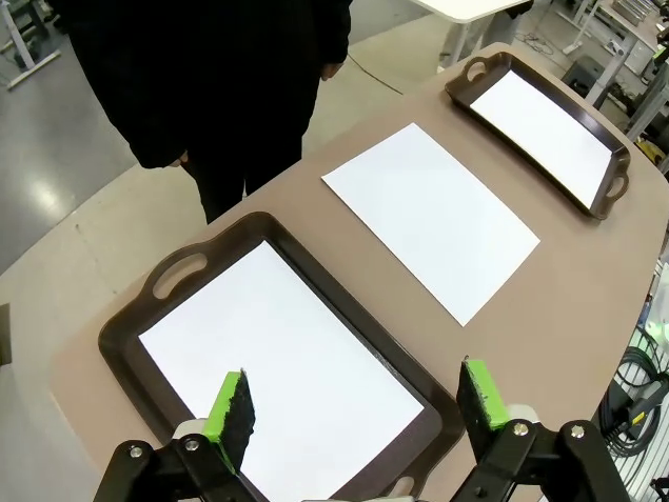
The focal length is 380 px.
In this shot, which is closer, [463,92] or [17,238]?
[463,92]

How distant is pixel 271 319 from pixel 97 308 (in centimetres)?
124.8

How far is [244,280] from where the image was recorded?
18.13 inches

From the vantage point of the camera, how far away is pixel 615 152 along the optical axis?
25.19 inches

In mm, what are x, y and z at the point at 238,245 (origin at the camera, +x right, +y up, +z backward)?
(-123, 7, -478)

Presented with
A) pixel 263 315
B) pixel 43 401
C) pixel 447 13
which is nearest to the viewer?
pixel 263 315

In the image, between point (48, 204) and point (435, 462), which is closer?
point (435, 462)

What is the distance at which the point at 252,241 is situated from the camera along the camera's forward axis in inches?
18.98

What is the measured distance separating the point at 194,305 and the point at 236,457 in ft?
1.196

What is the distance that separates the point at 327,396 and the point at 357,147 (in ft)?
1.211

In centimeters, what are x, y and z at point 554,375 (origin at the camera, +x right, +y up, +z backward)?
(30.3, -16.8, -44.2)

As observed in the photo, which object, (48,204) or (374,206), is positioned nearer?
(374,206)

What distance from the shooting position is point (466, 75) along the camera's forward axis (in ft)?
2.193

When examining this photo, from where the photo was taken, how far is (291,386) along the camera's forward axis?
409 millimetres

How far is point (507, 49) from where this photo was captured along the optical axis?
73.9cm

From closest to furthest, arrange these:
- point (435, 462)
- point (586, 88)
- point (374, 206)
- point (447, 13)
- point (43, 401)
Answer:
point (435, 462) → point (374, 206) → point (447, 13) → point (43, 401) → point (586, 88)

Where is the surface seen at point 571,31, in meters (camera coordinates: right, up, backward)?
(1.926, 1.848, -2.327)

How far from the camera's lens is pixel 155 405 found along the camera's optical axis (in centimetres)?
38.1

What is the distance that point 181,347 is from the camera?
1.366ft

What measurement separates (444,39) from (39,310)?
8.921 ft

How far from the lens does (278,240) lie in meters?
0.483

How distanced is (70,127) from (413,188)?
2074 millimetres

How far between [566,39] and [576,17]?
412mm
